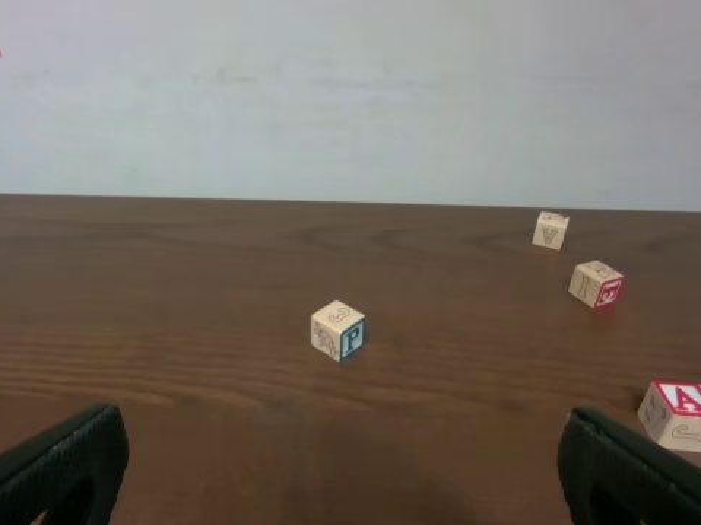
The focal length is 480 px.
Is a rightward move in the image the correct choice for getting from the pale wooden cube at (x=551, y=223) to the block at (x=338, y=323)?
no
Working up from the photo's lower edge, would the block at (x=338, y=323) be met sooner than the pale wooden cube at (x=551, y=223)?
yes
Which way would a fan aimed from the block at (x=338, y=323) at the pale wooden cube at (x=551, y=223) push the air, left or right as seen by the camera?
right
